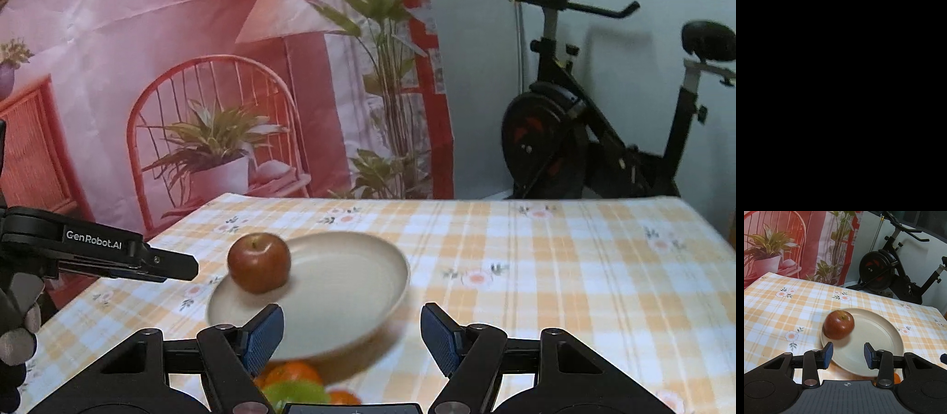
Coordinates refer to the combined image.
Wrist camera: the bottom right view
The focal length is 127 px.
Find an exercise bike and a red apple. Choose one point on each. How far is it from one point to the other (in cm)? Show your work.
Exercise bike: pixel (893, 271), depth ≈ 122.3 cm
Red apple: pixel (838, 325), depth ≈ 24.8 cm
Gap across the image ≈ 68.7 cm
Depth gap = 122.3 - 24.8 = 97.5 cm
Distance = √(gap across the image² + depth gap²) = √(68.7² + 97.5²) = 119.3 cm
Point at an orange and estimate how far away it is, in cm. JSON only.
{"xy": [897, 378], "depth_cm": 20.3}
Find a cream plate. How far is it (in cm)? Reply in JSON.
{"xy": [876, 332], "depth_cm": 32.3}
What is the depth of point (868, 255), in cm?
134.4
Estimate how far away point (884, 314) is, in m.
0.41
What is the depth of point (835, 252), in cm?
81.6
